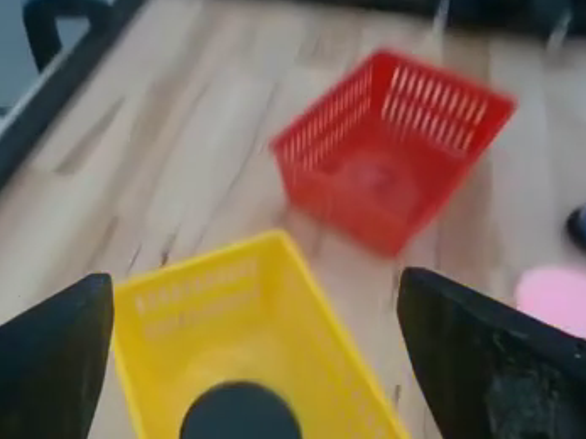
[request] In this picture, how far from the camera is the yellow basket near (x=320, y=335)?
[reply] 30.2 centimetres.
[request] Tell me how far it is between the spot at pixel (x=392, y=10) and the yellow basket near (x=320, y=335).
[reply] Roughly 39.8 centimetres in a straight line.
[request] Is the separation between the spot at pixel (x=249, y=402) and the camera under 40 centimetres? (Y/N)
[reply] Y
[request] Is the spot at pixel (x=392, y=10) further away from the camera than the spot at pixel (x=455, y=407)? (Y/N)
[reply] Y
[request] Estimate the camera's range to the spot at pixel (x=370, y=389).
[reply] Approximately 26.6 centimetres.
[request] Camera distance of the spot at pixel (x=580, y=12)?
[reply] It's roughly 54.9 centimetres from the lens.
